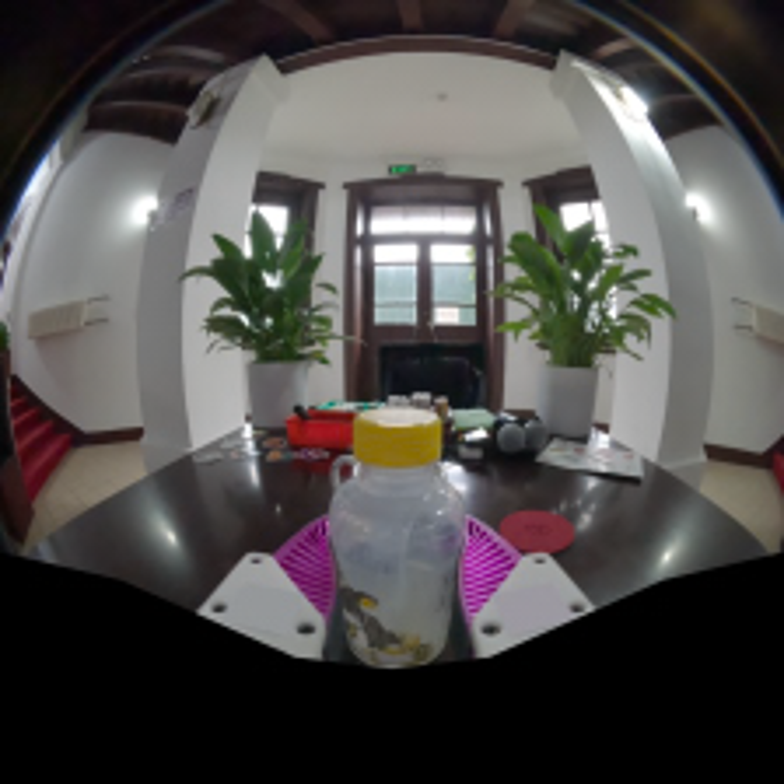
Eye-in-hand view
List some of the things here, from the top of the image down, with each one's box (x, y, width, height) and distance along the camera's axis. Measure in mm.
1. potted green plant: [490, 203, 186, 235], 640 mm
2. potted green plant: [182, 214, 164, 213], 600 mm
3. red box: [287, 410, 70, 42], 566 mm
4. paper sheet: [536, 438, 108, 42], 471 mm
5. red round coaster: [500, 511, 74, 42], 287 mm

